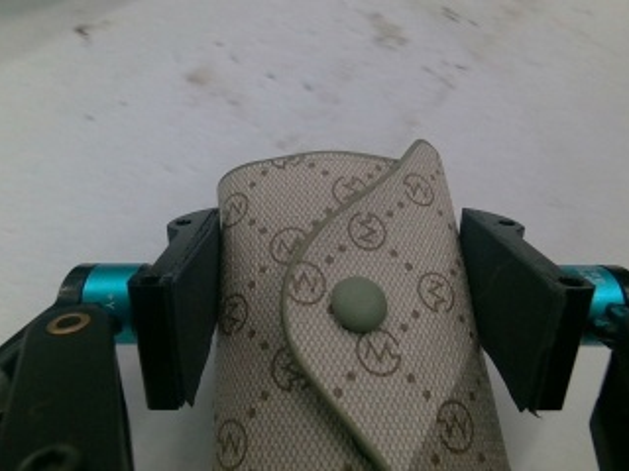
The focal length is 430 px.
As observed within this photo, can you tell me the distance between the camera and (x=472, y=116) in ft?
0.505

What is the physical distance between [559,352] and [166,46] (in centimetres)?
15.8

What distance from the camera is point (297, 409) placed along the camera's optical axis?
7.3 centimetres

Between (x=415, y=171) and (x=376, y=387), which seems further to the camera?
(x=415, y=171)

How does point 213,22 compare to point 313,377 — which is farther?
point 213,22

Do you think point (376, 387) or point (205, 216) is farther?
point (205, 216)

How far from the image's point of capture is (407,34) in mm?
171

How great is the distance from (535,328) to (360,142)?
0.089 metres

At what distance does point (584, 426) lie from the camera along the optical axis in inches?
4.34

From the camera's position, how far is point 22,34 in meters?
0.156

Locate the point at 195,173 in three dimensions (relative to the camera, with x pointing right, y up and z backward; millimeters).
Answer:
(-38, 20, -134)

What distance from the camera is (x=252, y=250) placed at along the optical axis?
88 mm

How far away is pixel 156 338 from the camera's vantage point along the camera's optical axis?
6.9 centimetres

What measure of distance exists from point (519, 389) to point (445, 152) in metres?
0.089

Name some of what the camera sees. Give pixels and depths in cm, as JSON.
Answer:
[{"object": "round snap", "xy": [358, 303], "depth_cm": 7.5}]

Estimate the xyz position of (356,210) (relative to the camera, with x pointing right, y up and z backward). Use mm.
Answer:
(8, 5, -86)

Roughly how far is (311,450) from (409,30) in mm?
160

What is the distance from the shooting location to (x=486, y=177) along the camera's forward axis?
14.2 cm
